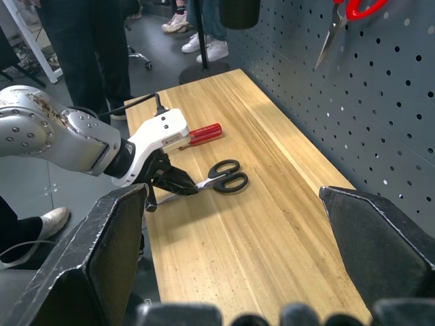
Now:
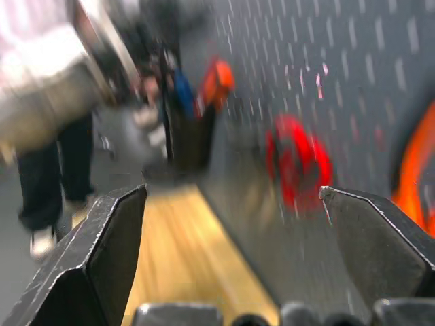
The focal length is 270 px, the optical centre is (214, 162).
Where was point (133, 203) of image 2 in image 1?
on the gripper
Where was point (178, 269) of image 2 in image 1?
[229, 135]
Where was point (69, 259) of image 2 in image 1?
on the gripper
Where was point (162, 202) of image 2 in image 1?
[206, 85]
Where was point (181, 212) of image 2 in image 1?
[226, 91]
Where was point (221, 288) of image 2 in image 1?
[272, 148]
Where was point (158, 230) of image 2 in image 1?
[206, 107]
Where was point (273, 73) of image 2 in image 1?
out of view
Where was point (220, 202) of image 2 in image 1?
[267, 75]
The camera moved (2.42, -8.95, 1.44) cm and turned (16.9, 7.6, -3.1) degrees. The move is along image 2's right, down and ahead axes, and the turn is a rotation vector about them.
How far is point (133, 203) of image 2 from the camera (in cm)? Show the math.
Same point in image 1: it moves with the camera, so can't triangulate
Estimated depth ≈ 8.8 cm
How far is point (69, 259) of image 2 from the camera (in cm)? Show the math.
Same point in image 1: it moves with the camera, so can't triangulate
Estimated depth ≈ 5.9 cm
